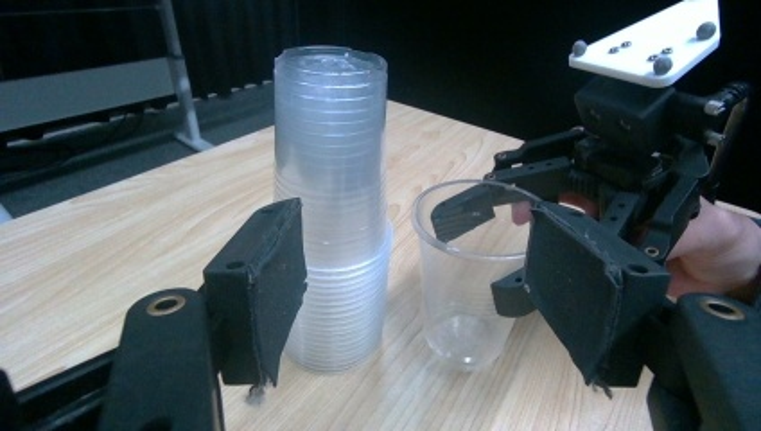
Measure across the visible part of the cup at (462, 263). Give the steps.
Actual size ≈ 10.5 cm
Opposite edges: (445, 361), (478, 181)
Apparent size = √((478 − 445)² + (361 − 181)²) = 183 px
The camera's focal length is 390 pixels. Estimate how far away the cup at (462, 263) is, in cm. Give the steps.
Depth = focal length × actual size / apparent size = 390 × 10.5 / 183 = 22.4 cm
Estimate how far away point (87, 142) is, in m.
1.72
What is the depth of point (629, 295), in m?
0.07
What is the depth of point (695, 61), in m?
0.17
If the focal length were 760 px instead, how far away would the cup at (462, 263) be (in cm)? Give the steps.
Depth = focal length × actual size / apparent size = 760 × 10.5 / 183 = 43.6 cm
